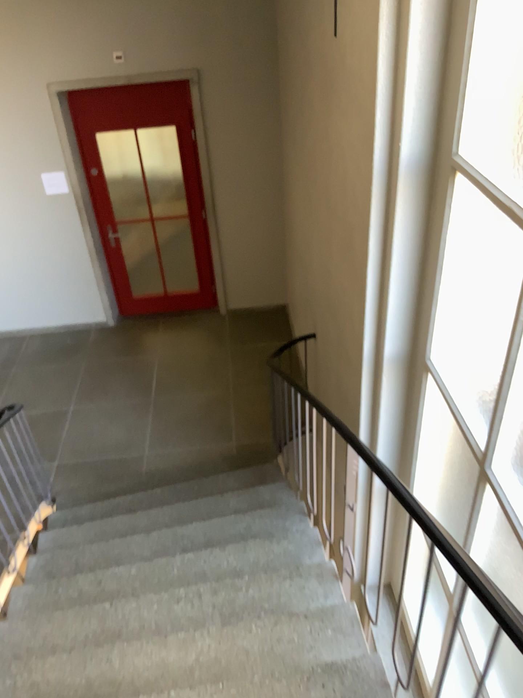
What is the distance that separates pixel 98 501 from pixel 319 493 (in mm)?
1660

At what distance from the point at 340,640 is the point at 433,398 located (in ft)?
3.61

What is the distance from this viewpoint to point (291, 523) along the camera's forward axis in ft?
10.9

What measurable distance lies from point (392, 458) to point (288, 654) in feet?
3.87

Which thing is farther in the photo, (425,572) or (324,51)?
(324,51)

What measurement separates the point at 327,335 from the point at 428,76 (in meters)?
2.13

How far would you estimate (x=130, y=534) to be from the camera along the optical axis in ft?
11.4

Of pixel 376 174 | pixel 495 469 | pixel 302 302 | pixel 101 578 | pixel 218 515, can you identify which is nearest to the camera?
pixel 495 469

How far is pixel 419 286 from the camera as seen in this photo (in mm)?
2414

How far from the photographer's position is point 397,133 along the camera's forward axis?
6.92 feet

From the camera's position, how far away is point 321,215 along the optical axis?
373 centimetres

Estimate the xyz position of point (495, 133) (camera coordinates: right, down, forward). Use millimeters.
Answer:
(838, -739, 2082)

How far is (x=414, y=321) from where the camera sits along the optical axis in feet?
8.30

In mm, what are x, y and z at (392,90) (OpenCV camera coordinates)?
(466, -888, 2066)

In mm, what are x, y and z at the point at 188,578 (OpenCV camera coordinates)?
(-356, 1164, 2879)

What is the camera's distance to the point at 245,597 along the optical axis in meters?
2.66

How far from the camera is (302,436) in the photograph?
132 inches

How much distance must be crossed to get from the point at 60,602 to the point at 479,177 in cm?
259

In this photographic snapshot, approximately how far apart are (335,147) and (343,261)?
53 centimetres

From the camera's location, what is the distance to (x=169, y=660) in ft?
7.57

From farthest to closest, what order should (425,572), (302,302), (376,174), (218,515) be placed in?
(302,302)
(218,515)
(376,174)
(425,572)

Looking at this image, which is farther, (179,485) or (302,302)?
(302,302)

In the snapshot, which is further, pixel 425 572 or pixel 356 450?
pixel 356 450
